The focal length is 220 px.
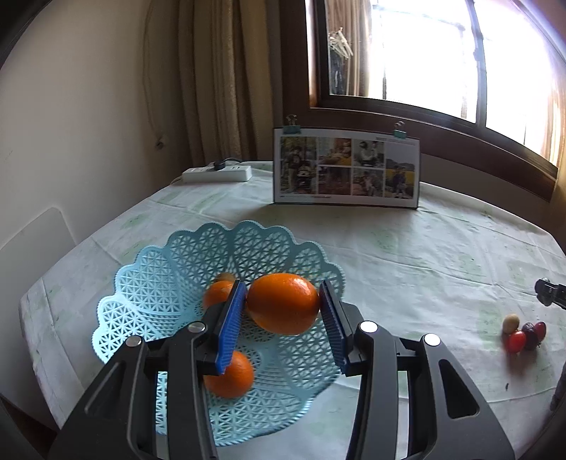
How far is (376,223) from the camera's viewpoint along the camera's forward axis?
1.128 ft

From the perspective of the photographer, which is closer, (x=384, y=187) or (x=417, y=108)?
(x=384, y=187)

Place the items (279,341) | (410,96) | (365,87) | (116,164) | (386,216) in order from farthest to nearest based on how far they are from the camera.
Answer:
(365,87)
(410,96)
(116,164)
(386,216)
(279,341)

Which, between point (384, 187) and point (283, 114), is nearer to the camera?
point (384, 187)

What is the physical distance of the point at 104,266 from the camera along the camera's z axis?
0.263 m

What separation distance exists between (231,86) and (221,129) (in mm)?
181

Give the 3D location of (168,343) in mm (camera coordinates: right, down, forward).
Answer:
(-45, 45, 71)

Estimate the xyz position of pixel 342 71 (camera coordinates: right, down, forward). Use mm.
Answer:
(287, -743, 776)

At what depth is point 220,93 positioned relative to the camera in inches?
26.44

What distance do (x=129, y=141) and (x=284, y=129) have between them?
2.069 feet

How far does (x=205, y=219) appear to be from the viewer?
0.373 meters

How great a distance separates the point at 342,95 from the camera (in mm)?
778

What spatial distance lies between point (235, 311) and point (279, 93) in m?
0.887

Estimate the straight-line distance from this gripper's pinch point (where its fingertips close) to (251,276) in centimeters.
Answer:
11.0

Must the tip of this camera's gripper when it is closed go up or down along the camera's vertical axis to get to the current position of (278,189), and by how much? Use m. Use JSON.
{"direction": "up", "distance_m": 0.114}

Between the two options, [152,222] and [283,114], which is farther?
[283,114]

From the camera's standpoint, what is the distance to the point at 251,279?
23.3cm

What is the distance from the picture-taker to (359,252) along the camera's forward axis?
0.283 m

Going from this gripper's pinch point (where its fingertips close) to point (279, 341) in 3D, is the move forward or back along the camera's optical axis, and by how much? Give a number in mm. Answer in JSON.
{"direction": "forward", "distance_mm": 46}

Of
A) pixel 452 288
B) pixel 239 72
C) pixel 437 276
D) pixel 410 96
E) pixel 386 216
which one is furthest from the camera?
pixel 410 96

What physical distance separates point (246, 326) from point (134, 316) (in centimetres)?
11.3

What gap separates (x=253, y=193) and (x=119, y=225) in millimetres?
308

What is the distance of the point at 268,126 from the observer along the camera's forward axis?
778mm

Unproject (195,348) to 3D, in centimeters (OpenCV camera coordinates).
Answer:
(-3.1, 4.2, 6.6)

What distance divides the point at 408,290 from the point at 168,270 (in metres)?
0.276

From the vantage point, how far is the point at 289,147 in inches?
14.99

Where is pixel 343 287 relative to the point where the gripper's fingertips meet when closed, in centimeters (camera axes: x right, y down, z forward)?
(5.0, 0.9, 3.3)
